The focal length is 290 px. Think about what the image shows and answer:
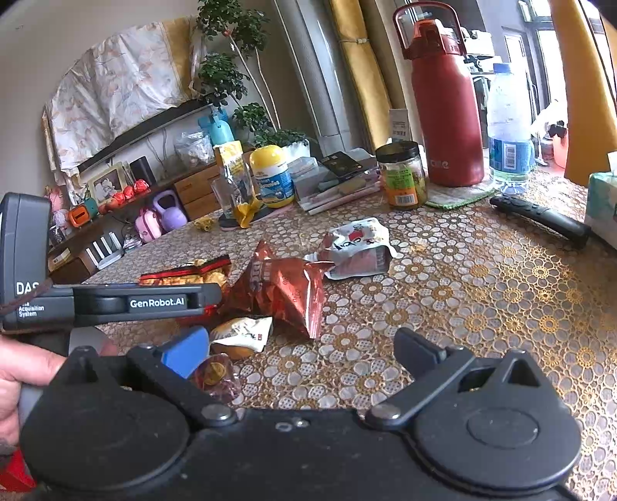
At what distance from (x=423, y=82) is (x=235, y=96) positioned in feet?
4.861

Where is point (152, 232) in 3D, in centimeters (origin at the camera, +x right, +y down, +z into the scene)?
(-90.6, -17.9, 156.8)

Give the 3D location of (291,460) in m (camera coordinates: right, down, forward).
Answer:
(-0.002, 0.036, 0.044)

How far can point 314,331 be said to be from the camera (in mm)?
238

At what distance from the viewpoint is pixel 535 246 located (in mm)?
234

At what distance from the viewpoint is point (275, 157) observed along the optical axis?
1.520 ft

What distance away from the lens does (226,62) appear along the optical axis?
1.300 m

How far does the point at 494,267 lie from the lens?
0.770 feet

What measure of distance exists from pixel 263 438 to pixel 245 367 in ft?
0.634

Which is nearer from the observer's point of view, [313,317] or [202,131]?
[313,317]

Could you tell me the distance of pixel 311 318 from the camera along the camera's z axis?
23.8cm

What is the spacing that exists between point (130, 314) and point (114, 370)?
0.091 meters

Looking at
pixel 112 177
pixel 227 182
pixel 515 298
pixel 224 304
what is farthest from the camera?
pixel 112 177

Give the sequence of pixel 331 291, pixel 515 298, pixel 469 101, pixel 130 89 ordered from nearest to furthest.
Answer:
pixel 515 298
pixel 331 291
pixel 469 101
pixel 130 89

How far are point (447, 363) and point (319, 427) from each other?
4.4cm

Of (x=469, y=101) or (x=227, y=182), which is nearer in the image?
(x=469, y=101)

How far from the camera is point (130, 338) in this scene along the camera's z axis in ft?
1.031

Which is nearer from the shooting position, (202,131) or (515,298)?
(515,298)

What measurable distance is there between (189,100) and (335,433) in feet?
6.118

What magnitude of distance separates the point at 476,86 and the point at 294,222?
1.670 metres

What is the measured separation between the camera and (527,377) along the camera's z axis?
6.3 cm

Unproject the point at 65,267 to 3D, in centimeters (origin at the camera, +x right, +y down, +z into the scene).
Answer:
(-161.9, 3.3, 146.8)

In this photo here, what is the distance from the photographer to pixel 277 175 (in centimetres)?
47.3
